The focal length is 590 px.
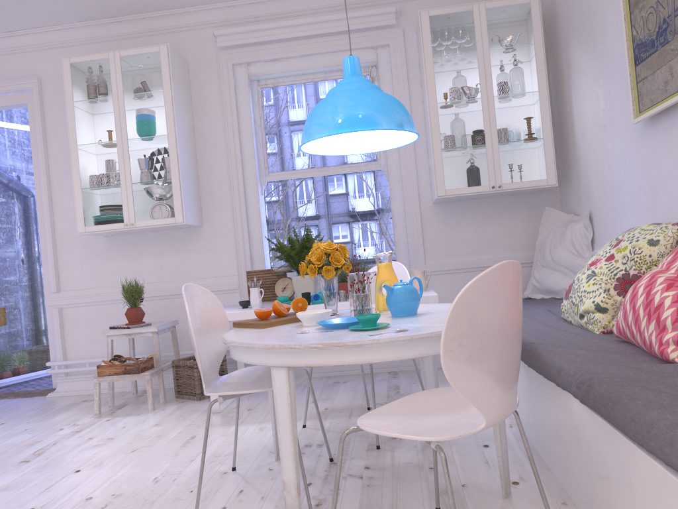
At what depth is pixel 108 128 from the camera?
14.0 feet

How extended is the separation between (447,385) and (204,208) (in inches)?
90.0

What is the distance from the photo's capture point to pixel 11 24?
4561mm

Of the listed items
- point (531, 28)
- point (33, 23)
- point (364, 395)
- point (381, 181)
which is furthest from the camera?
point (381, 181)

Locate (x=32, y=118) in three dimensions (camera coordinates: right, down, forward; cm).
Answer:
(-251, -111, 481)

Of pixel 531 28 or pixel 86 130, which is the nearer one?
pixel 531 28

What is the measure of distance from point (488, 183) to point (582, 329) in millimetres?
1735

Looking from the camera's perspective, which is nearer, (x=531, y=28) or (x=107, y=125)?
(x=531, y=28)

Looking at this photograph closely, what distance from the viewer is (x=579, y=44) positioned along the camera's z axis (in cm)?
367

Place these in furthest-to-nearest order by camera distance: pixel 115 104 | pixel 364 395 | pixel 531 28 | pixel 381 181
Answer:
pixel 381 181, pixel 115 104, pixel 531 28, pixel 364 395

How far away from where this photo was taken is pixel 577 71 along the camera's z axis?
148 inches

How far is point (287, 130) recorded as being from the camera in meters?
4.71

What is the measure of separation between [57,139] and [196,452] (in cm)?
308

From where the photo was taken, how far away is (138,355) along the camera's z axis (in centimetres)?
461

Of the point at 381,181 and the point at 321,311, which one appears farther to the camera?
the point at 381,181

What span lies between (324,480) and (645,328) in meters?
1.34

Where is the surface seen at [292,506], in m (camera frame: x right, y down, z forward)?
(-0.15, 0.83, 1.93)

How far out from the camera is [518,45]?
4.00 m

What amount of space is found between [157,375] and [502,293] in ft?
10.5

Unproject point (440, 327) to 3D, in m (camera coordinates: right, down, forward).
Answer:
(0.33, 0.24, 1.93)

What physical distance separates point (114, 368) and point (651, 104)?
344 centimetres

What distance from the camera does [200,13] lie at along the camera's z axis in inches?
181

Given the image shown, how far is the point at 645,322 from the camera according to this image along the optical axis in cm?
185
